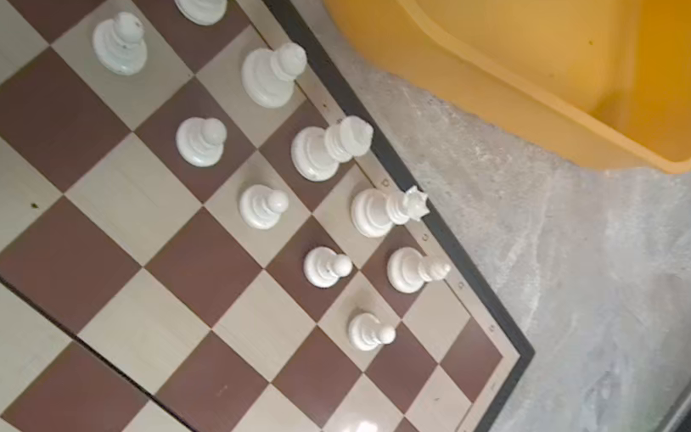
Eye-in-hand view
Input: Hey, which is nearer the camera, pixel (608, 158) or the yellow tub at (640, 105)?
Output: pixel (608, 158)
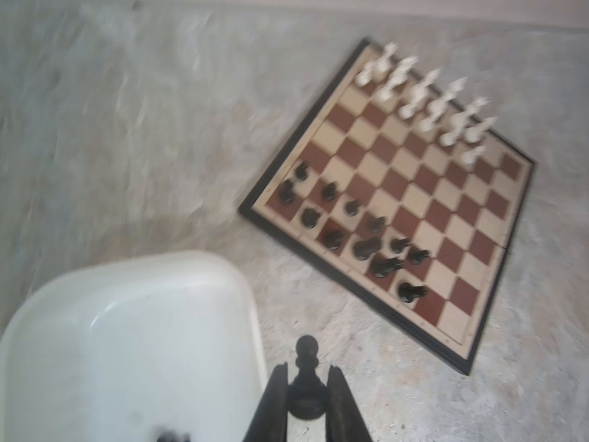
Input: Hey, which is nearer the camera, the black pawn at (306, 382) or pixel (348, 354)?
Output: black pawn at (306, 382)
